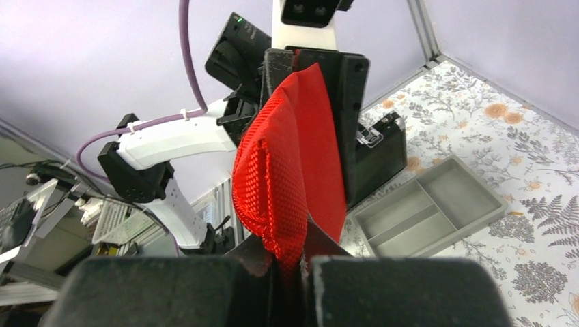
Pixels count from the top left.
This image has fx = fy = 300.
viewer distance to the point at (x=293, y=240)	81 mm
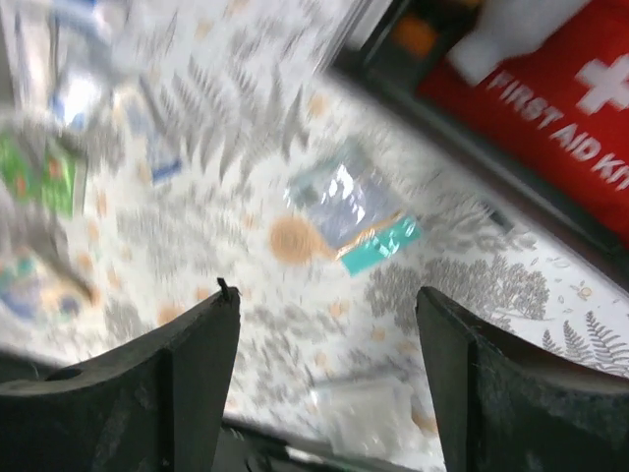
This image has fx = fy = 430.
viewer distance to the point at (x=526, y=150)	285 mm
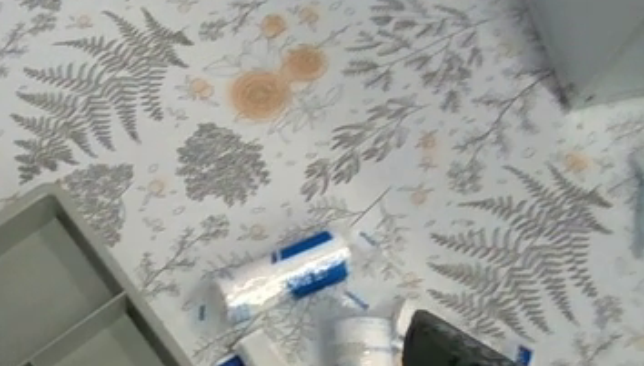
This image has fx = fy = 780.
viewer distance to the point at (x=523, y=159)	545 mm
